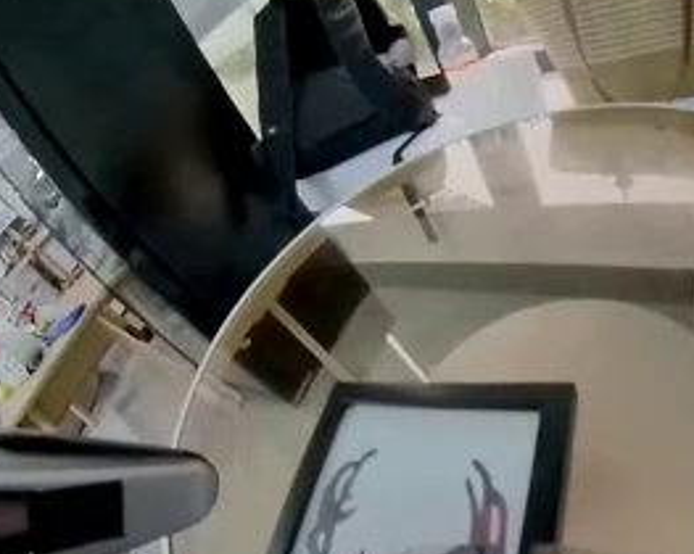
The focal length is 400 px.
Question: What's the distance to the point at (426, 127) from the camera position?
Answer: 75.7 centimeters.

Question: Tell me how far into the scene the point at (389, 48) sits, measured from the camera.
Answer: 82.4 centimeters.

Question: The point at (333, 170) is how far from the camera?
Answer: 88.1 centimeters.

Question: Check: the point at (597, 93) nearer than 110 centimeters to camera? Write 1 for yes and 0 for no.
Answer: 1

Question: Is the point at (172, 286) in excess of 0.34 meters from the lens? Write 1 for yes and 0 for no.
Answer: 1

